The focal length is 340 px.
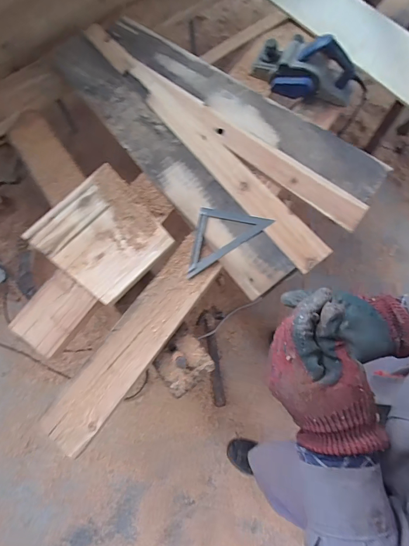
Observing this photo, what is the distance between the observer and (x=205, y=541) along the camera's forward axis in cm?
123.8

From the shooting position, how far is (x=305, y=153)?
1.009 metres

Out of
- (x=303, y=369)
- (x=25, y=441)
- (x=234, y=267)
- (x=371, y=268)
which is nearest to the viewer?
(x=303, y=369)

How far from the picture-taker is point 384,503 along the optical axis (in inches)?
11.17

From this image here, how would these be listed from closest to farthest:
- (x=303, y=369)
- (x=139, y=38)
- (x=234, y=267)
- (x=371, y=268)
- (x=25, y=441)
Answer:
1. (x=303, y=369)
2. (x=234, y=267)
3. (x=139, y=38)
4. (x=25, y=441)
5. (x=371, y=268)

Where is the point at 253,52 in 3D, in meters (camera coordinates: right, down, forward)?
(0.175, -0.792, 1.213)

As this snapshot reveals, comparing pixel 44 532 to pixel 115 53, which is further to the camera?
pixel 44 532

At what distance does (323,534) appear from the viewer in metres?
0.286

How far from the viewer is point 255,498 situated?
127.6 centimetres

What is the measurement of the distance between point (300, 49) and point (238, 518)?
162.2 centimetres

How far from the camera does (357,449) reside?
0.926 feet

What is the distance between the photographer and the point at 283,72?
3.448ft

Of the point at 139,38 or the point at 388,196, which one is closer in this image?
the point at 139,38

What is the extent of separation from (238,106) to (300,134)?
218mm

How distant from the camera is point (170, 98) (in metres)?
1.067

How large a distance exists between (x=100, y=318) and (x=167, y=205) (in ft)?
2.072

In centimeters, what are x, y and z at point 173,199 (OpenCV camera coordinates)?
(-9.1, -21.3, 98.1)

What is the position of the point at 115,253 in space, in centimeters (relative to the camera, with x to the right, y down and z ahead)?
(-24.2, -5.4, 92.5)

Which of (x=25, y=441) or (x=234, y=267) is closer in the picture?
(x=234, y=267)

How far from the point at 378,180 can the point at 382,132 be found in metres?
0.772

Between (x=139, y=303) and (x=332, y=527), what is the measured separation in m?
0.697

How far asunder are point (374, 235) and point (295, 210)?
1.311 feet

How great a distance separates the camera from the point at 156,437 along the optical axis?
4.306ft
